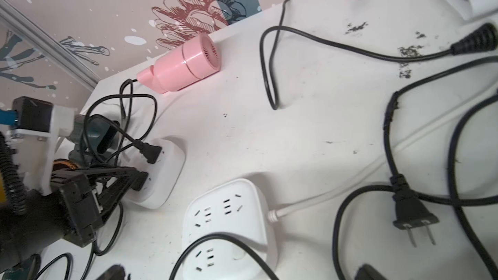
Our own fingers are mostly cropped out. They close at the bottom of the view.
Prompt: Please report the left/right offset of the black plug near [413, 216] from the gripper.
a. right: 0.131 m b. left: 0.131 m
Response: a

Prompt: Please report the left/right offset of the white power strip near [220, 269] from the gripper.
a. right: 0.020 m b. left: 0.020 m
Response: b

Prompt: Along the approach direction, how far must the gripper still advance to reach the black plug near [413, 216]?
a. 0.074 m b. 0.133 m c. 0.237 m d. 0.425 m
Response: a

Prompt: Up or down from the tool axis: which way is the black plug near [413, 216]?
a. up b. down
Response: b

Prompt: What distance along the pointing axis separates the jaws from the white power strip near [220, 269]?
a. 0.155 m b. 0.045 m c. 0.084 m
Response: c

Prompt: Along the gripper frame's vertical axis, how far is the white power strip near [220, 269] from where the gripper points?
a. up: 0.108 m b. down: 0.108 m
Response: b

